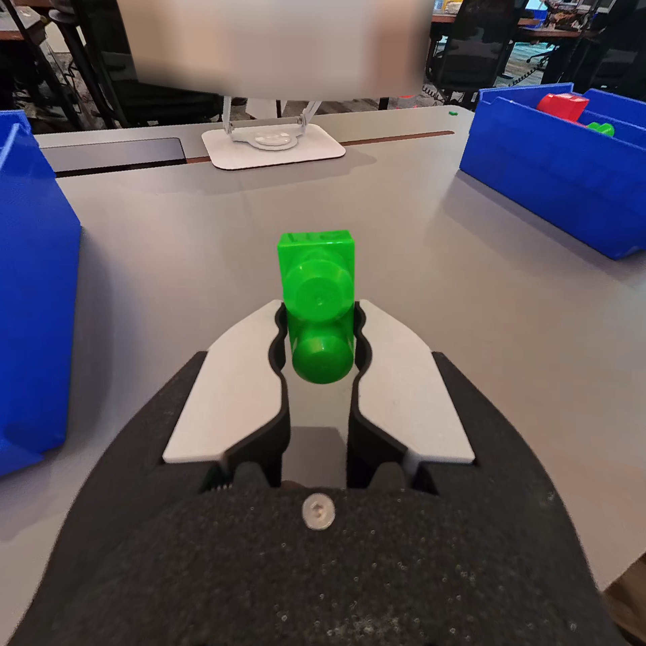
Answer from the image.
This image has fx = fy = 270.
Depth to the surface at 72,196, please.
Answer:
34.6 cm.
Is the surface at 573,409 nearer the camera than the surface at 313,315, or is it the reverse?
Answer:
The surface at 313,315.
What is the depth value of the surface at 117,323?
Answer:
22.9 cm.
